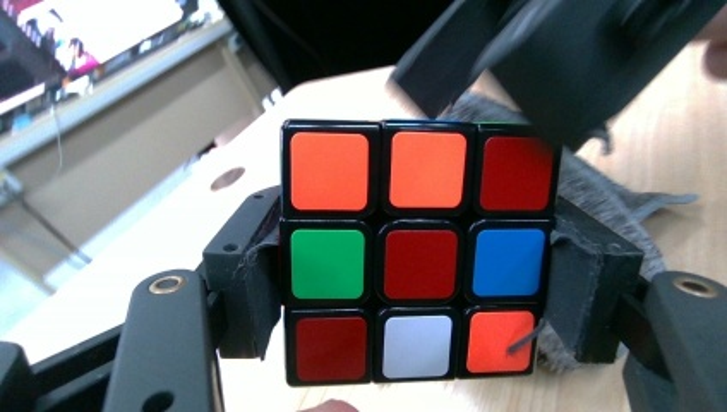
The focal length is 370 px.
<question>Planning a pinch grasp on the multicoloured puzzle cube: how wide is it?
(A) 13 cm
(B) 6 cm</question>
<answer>(B)</answer>
